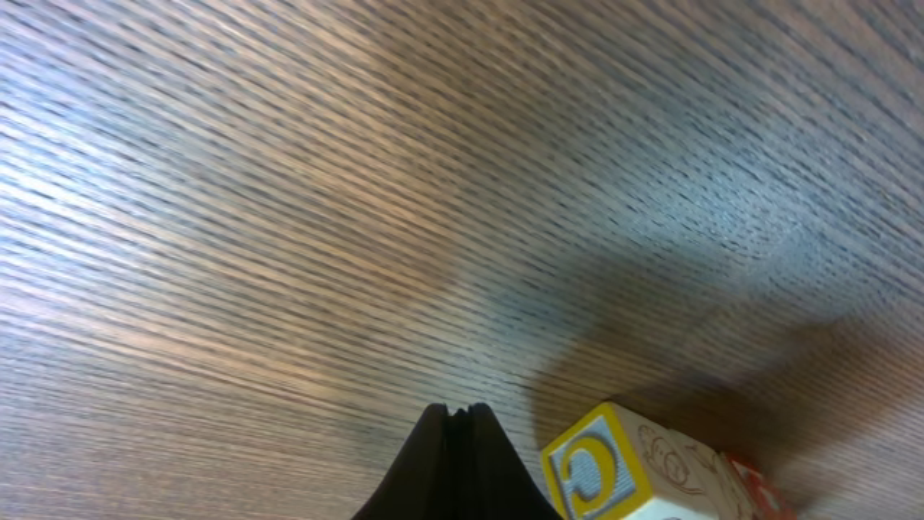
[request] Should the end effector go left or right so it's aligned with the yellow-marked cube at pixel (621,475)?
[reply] right
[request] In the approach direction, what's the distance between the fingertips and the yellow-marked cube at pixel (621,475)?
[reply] 0.4 inches
